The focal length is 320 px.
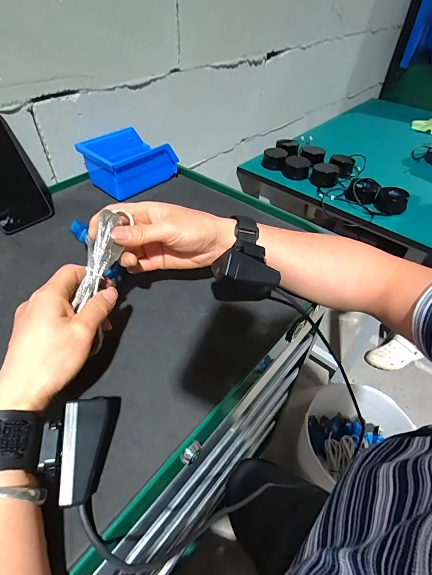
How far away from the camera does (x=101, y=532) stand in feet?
0.753

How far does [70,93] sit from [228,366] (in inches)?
19.99

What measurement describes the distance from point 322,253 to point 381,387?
1.133 meters

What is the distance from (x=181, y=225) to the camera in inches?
12.69

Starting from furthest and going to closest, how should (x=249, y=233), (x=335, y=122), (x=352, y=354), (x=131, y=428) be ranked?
(x=352, y=354)
(x=335, y=122)
(x=249, y=233)
(x=131, y=428)

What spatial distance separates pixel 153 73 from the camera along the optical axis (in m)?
0.614

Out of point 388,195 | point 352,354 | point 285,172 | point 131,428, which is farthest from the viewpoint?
point 352,354

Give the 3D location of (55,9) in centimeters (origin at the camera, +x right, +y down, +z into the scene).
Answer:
(-23.1, -39.9, 45.5)

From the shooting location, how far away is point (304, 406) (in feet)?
3.796

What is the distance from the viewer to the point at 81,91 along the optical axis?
0.530 meters

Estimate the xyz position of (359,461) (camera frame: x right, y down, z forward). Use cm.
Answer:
(13.2, 16.1, 29.4)

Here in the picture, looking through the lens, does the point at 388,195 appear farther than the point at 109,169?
Yes

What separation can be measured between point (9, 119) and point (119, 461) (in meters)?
0.495

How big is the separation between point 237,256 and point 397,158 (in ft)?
3.124

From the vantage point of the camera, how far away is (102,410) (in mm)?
248

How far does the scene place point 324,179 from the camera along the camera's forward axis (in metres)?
0.841

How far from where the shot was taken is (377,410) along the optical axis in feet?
3.013

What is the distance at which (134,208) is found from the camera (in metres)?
0.341

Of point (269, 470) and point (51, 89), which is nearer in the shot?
point (51, 89)

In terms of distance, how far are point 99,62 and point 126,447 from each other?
59.0 centimetres

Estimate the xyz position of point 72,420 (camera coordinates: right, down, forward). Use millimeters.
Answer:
(-106, 99, 236)

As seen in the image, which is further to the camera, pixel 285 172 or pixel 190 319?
pixel 285 172

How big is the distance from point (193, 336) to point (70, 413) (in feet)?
0.479
